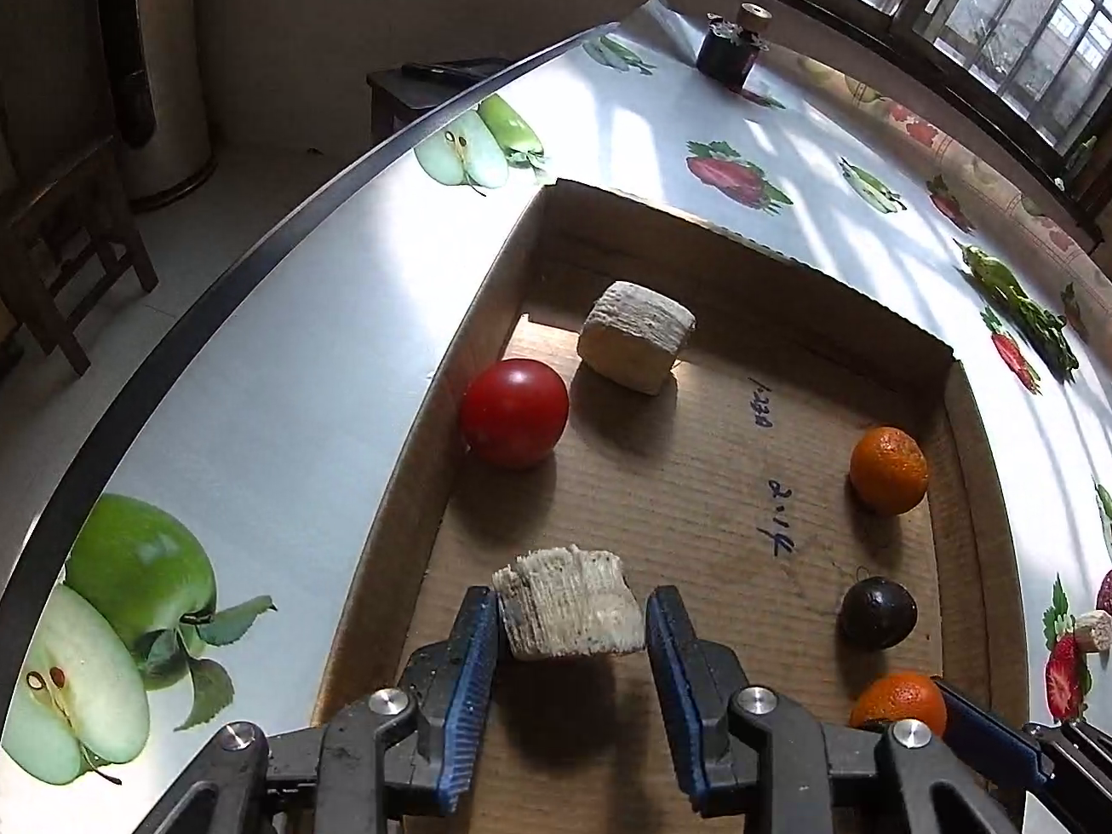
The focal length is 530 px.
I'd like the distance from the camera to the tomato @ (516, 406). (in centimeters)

13.5 cm from the camera.

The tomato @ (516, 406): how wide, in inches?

roughly 1.1 in

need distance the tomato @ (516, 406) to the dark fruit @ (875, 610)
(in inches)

The distance is about 4.8 in.

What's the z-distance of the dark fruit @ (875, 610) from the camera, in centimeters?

About 13.7 cm from the camera.

